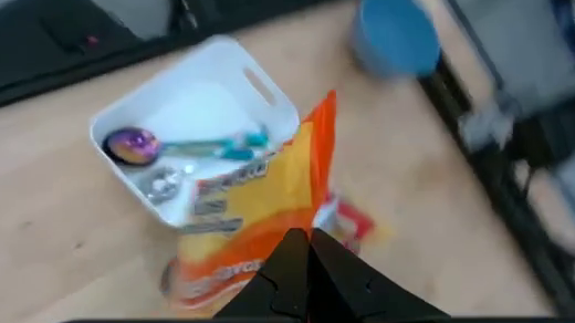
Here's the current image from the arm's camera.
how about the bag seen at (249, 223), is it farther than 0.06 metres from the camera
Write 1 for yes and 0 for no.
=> 1
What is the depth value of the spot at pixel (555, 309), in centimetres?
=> Roughly 64.0 centimetres.
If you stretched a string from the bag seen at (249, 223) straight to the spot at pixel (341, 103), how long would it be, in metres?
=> Roughly 0.469 metres.
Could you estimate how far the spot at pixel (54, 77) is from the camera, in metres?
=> Roughly 0.381 metres.
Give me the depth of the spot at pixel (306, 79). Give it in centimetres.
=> Roughly 54.9 centimetres.
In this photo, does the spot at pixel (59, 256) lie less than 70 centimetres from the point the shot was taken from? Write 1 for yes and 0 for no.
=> 1
